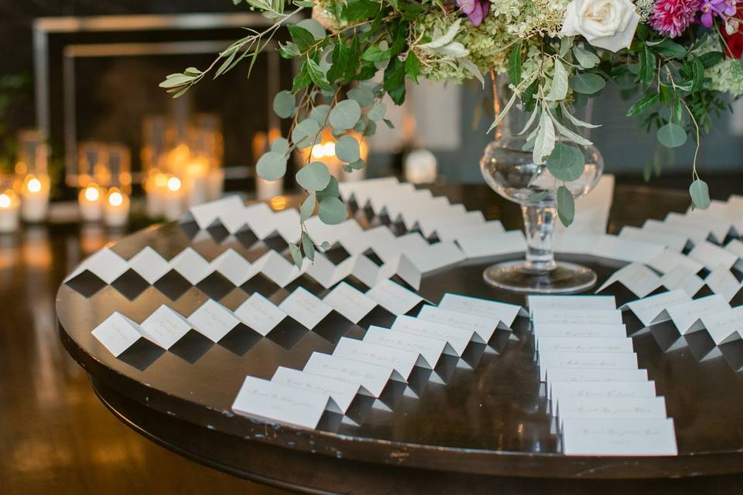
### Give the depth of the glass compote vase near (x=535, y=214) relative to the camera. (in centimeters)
Estimated at 165.5 centimeters.

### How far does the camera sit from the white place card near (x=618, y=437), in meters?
Close to 1.213 meters.

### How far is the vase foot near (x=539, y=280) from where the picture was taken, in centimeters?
163.6 centimeters or so.

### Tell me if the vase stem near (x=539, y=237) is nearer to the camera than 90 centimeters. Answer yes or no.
no

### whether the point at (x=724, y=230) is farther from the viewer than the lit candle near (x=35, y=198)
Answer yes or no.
no

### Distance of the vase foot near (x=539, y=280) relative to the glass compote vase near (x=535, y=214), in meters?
Around 0.078 meters, point to point.

